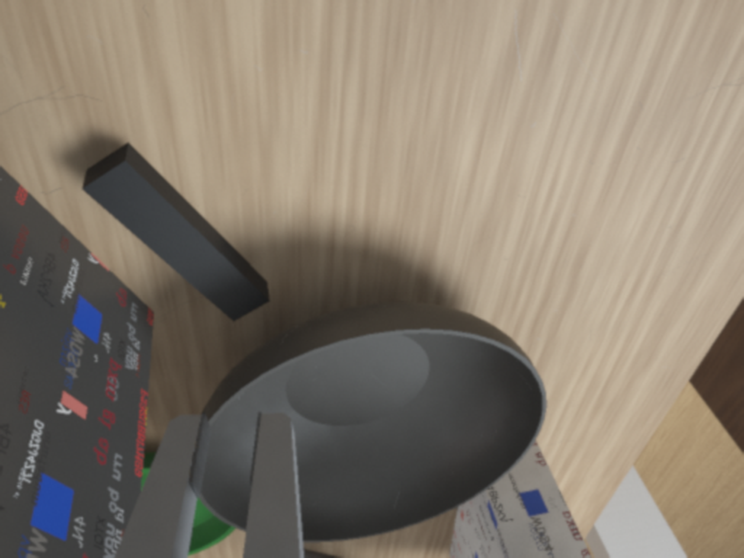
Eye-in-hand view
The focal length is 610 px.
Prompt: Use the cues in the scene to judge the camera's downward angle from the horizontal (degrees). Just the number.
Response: 46

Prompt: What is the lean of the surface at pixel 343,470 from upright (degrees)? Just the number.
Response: 58

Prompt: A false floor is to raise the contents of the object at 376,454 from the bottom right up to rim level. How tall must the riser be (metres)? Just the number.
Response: 0.035

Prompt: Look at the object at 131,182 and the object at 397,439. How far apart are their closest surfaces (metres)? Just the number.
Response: 0.011

